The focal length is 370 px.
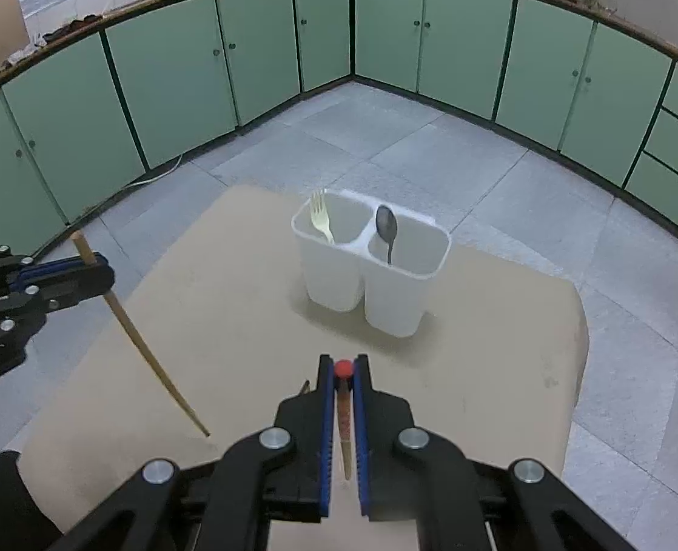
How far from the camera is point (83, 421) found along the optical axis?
1.119ft

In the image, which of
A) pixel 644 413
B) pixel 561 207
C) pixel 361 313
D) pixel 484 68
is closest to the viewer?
pixel 361 313

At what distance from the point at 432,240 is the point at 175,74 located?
140.7 cm

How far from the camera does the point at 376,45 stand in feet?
5.847

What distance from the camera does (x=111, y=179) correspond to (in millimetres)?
1316

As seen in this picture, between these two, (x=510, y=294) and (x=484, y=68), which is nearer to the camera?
(x=510, y=294)

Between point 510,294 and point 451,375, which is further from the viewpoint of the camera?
point 510,294

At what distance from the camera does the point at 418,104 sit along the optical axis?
1.849 m

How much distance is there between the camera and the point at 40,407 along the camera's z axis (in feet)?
2.662

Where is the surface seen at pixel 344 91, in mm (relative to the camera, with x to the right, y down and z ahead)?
(28, -1067, 1976)

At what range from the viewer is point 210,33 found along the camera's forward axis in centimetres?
123.2

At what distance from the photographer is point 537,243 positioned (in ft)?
3.858

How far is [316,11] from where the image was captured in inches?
61.34

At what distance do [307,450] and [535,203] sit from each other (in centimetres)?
149.5

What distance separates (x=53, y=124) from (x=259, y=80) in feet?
3.161

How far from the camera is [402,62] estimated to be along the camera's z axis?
1754 millimetres

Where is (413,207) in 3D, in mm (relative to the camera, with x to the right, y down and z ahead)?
(267, -245, 1301)

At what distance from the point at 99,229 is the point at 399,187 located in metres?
1.224

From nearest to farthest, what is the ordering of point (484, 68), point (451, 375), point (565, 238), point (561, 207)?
point (451, 375) < point (565, 238) < point (561, 207) < point (484, 68)

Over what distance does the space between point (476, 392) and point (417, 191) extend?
1.093 meters

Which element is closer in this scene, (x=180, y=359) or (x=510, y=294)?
(x=180, y=359)

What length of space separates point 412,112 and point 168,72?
120.2cm

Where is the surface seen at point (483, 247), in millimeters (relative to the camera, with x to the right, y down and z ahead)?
(476, -95, 1168)
